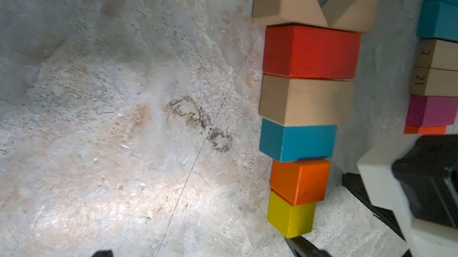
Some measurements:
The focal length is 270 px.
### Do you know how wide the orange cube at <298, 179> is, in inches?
~1.6 in.

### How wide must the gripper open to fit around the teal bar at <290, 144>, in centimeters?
~2.3 cm.

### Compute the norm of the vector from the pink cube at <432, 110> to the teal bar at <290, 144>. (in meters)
~0.183 m.

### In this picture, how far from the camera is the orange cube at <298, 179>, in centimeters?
~18.9 cm.

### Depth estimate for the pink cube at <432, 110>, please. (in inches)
~10.4 in.

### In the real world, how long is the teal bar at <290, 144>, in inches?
~2.2 in.

